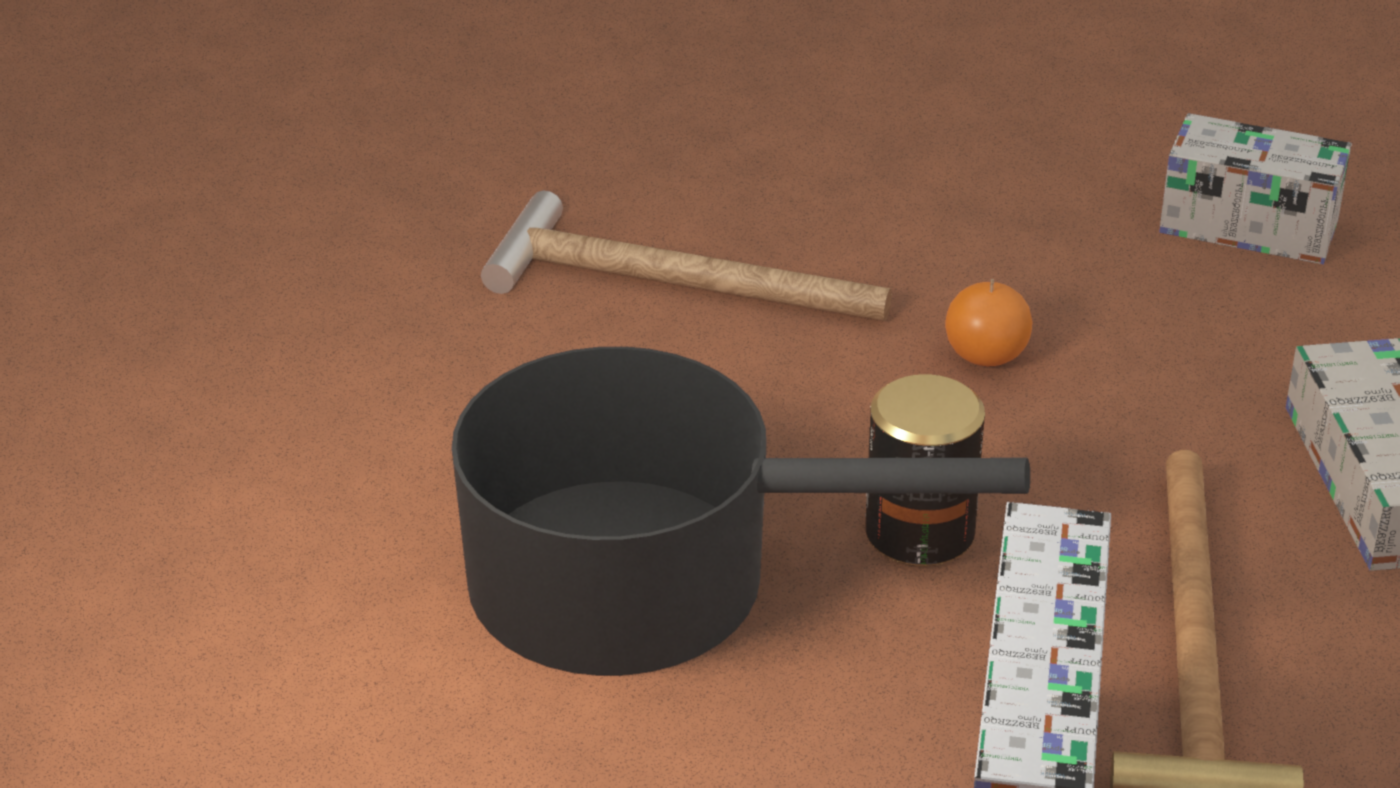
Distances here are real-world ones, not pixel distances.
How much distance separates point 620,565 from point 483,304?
440mm

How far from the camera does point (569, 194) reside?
6.635 feet

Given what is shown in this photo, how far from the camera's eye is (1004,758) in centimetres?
128.6

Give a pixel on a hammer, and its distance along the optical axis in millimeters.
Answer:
(1195, 661), 1539 millimeters

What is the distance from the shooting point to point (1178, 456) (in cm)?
170.5

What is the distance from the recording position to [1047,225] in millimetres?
1982

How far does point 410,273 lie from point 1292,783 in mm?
811

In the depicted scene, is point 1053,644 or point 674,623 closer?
point 1053,644

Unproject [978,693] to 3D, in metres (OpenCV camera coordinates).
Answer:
(0.174, 0.187, 1.554)

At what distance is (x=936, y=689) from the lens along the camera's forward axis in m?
1.56

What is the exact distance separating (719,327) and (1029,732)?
63.4 centimetres

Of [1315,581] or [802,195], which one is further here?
[802,195]

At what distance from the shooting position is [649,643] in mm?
1554

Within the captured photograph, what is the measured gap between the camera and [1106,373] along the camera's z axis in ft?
5.98

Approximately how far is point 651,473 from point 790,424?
0.12m

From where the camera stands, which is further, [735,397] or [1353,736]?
[735,397]

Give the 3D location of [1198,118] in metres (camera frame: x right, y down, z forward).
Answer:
(0.396, -0.219, 1.972)

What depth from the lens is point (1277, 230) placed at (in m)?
1.93

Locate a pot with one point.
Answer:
(633, 477)
